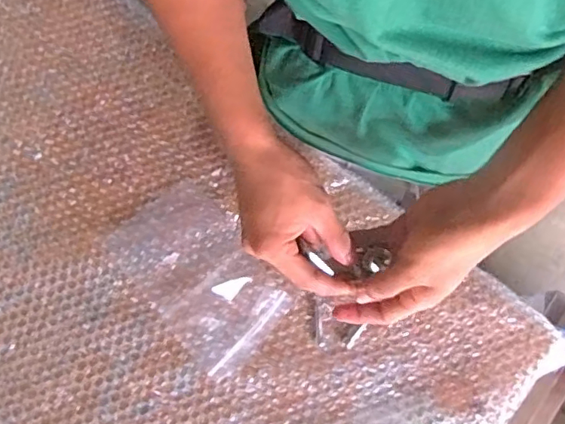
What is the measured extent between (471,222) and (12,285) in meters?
0.445

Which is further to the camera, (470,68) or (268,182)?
(268,182)

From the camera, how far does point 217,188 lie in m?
0.570

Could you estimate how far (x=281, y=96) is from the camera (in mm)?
490

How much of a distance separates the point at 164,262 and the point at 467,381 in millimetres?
322

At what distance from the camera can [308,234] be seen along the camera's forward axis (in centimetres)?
45.0

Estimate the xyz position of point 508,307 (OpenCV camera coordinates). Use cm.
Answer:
(23.1, 9.7, 55.4)

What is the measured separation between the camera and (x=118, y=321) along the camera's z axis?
0.543 m

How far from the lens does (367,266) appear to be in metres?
0.462

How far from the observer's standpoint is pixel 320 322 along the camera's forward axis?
1.775 feet

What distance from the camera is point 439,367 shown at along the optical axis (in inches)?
21.12

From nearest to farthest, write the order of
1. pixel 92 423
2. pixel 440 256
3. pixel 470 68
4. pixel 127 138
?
pixel 470 68
pixel 440 256
pixel 92 423
pixel 127 138

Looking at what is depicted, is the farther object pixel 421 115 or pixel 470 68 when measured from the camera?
pixel 421 115

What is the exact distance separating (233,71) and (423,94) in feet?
0.485

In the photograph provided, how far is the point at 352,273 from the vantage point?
18.01 inches

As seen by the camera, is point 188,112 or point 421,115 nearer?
point 421,115

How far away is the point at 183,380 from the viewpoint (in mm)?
530

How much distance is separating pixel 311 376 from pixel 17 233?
334 mm

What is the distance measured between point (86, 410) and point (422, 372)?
12.98 inches

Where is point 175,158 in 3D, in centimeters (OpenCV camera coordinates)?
(-11.4, -5.7, 57.8)

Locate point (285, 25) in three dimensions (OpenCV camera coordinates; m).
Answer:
(0.002, -0.148, 0.431)

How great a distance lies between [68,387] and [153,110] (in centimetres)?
29.5

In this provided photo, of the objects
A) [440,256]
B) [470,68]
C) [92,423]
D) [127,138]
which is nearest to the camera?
[470,68]
